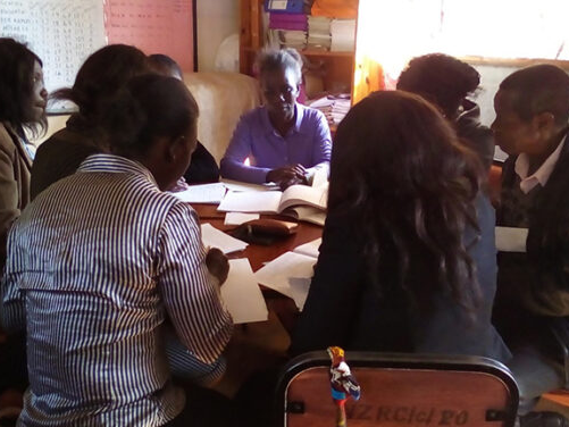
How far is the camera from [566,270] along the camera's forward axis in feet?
4.61

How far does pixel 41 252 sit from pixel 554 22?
2.44m

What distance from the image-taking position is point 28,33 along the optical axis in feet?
9.74

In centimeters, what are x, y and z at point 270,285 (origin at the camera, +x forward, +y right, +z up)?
(147, -3, -17)

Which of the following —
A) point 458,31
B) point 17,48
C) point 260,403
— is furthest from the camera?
point 458,31

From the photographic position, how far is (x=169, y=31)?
3617 millimetres

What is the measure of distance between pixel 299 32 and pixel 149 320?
2681 millimetres

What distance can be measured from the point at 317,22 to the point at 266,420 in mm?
2526

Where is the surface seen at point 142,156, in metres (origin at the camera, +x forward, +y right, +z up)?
(1.14, -0.26, 0.10)

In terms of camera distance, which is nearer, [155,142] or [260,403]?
[155,142]

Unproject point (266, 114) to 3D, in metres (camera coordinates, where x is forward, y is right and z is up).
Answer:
(2.78, -0.08, 0.44)

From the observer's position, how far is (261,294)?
144 cm

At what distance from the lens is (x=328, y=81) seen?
3793 mm

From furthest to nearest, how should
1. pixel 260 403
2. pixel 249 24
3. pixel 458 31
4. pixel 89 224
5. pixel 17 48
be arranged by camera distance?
pixel 249 24, pixel 458 31, pixel 17 48, pixel 260 403, pixel 89 224

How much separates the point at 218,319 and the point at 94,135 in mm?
434

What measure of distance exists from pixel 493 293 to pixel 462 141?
0.30 meters

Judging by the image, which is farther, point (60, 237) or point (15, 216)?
point (15, 216)

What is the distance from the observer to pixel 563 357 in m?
1.47

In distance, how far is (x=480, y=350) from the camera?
3.83 ft

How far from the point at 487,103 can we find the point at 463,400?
230 cm

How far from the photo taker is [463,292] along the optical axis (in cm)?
105

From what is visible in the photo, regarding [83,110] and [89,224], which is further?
[83,110]

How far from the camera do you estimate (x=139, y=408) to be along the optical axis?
111 centimetres
